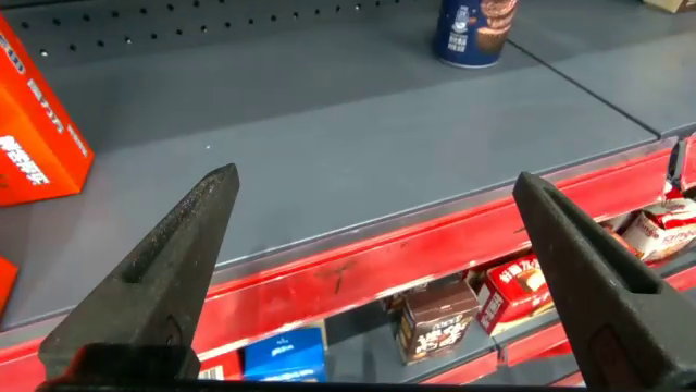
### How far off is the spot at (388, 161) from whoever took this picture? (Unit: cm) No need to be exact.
That's 24 centimetres.

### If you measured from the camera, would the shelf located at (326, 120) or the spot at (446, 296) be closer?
That would be the shelf located at (326, 120).

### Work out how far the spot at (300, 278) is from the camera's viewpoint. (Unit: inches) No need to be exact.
8 inches from the camera.

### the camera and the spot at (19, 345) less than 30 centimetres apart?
Yep

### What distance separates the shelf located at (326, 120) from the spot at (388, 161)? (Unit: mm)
Around 66 millimetres, point to point.

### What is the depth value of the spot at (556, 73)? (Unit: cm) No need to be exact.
33 centimetres from the camera.

